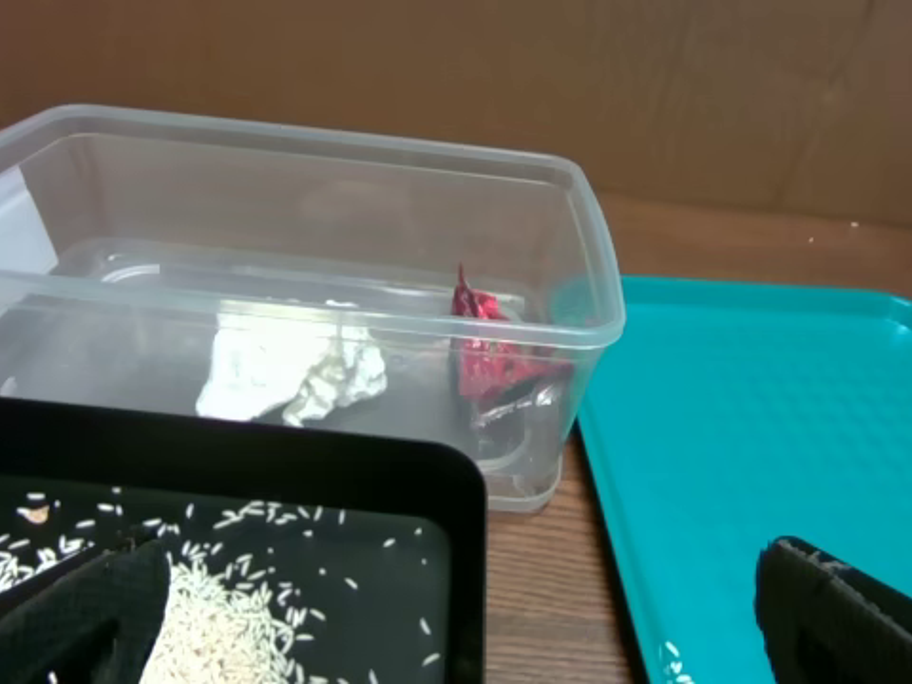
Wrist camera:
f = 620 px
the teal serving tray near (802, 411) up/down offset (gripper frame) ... down by 128mm
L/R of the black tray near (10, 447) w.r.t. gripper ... left
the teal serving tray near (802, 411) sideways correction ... right by 204mm
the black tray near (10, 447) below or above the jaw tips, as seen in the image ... above
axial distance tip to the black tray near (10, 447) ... 148mm
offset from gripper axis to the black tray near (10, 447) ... left by 198mm, down by 86mm
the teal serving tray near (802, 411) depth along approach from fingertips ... 245mm
